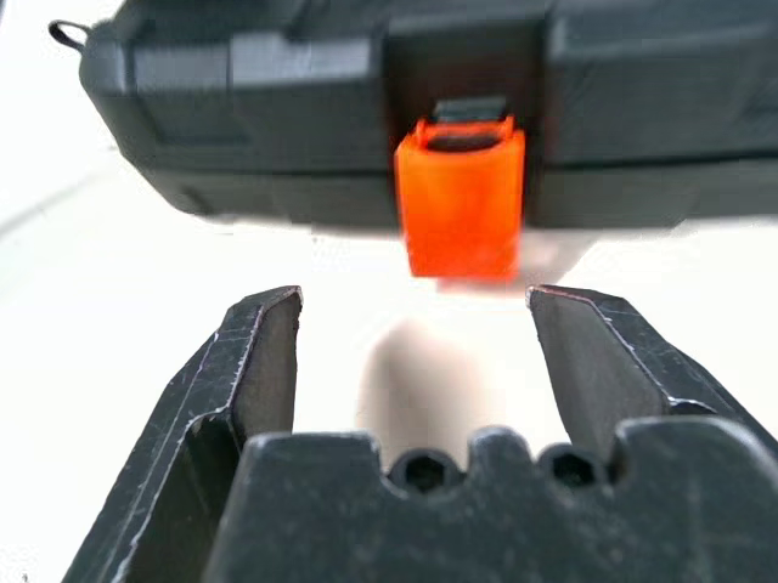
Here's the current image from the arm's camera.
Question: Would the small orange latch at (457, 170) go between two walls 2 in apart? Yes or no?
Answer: yes

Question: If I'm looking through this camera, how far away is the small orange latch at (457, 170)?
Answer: Approximately 3.8 in.

